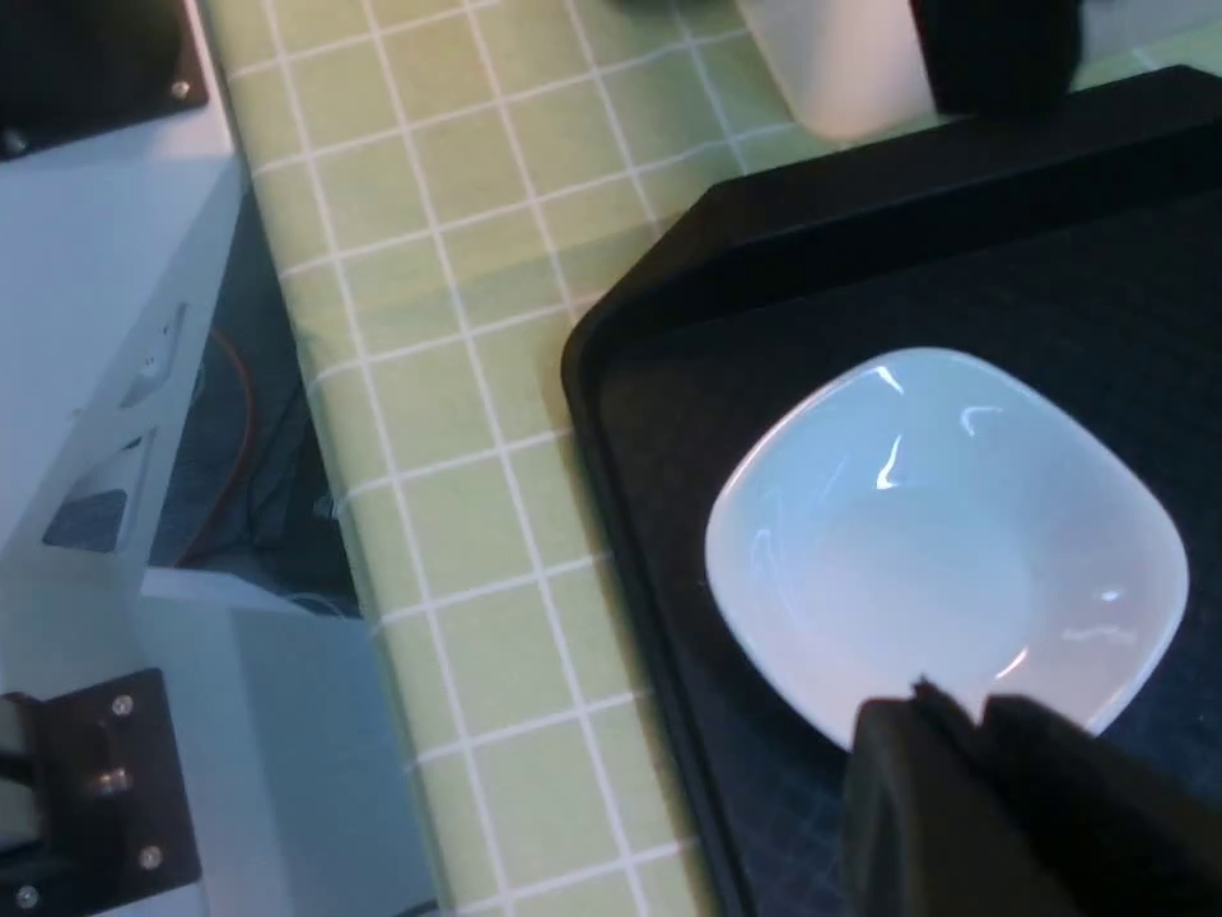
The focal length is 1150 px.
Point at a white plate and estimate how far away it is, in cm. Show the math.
Position in the image: (943, 545)
Opposite edges: (777, 425), (1111, 720)
Size in the image = √((1111 - 777)² + (720 - 425)²) = 446 px
True size ≈ 13.2 cm
Depth = focal length × true size / size in the image = 1150 × 13.2 / 446 = 34.0 cm
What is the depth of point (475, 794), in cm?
37.2
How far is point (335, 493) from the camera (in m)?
0.418
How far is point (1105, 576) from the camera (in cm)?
34.4
